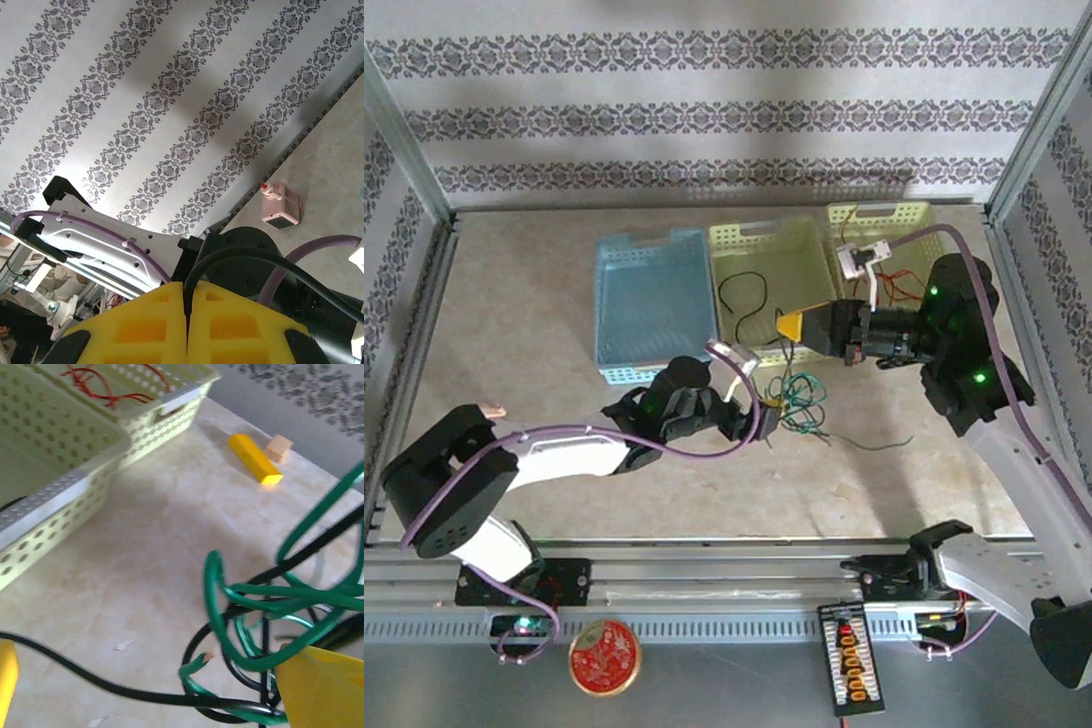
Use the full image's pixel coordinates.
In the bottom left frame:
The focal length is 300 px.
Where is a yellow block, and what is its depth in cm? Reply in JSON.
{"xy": [253, 459], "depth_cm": 40.6}
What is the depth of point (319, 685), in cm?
7.3
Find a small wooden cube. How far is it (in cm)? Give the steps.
Location: (277, 446)
Opposite edges: (269, 442), (287, 455)
Size in pixels = sqrt((287 - 269)**2 + (455 - 442)**2) = 22 px
Physical size ~ 3.3 cm
Depth = focal length * physical size / size in pixels = 300 * 3.3 / 22 = 45.0 cm
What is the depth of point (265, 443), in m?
0.472
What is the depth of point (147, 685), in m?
0.206
